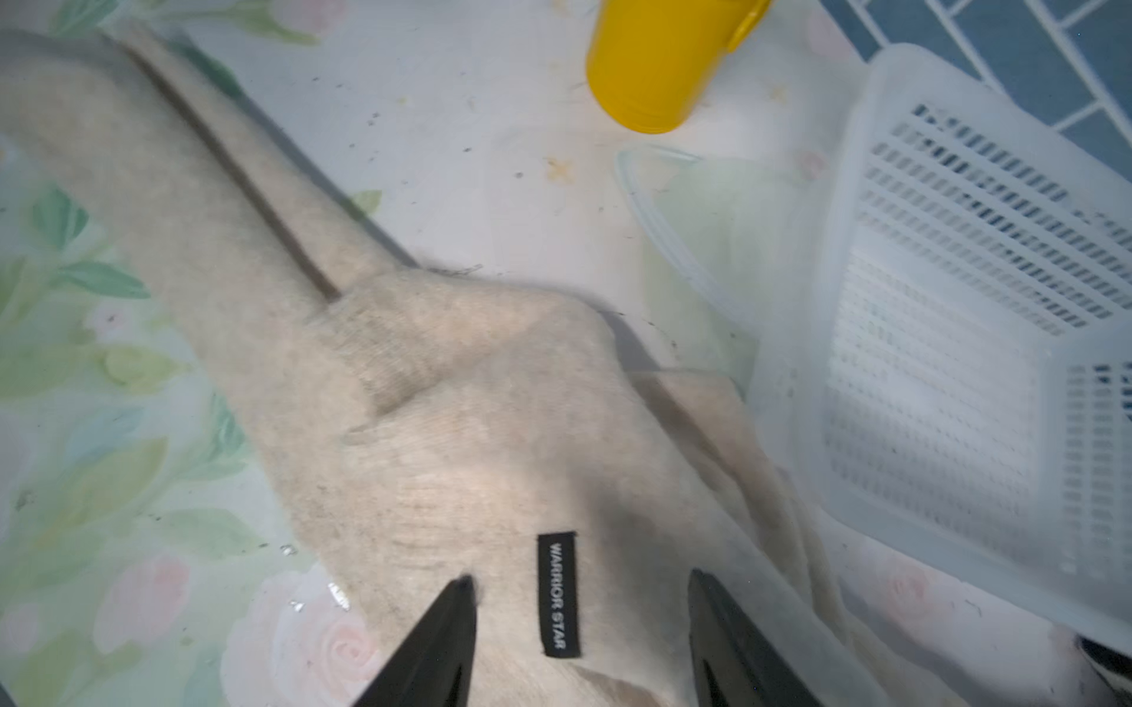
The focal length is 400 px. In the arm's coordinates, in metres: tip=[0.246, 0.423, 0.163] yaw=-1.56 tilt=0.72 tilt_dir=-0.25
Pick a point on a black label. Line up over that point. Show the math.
Black label: pixel (558, 592)
Where the gripper would land: (533, 539)
Gap right in the picture ≈ 0.009 m
Gap up in the picture ≈ -0.017 m
Picture right, in the arm's axes = (cos(yaw), sin(yaw)) = (cos(-1.56), sin(-1.56)) = (0.011, -1.000)
Picture up, in the arm's axes = (-sin(yaw), cos(yaw)) = (1.000, 0.011)
Move = gap right · picture right + gap up · picture up = 0.009 · (0.011, -1.000) + (-0.017) · (1.000, 0.011) = (-0.017, -0.009) m
New position = tip + move = (0.246, 0.423) + (-0.017, -0.009) = (0.229, 0.414) m
Distance to move = √((-0.017)² + (-0.009)²) = 0.019 m
Lined up before the move (within 0.02 m)? 0.019 < 0.02, so yes
